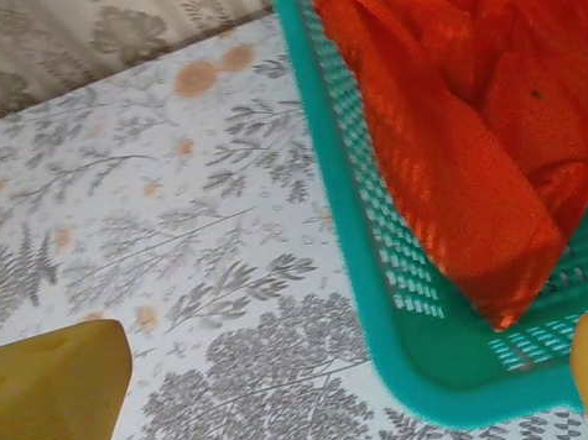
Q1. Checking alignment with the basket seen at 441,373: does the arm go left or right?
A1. From what I can see, right.

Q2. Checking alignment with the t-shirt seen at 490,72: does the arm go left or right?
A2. From what I can see, right.

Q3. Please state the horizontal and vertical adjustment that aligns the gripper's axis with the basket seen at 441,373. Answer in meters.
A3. It's 0.036 m right and 0.082 m down.

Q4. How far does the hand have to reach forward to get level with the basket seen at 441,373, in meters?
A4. 0.063 m forward.

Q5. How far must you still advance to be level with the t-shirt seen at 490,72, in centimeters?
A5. 25.3 cm in the pointing direction.

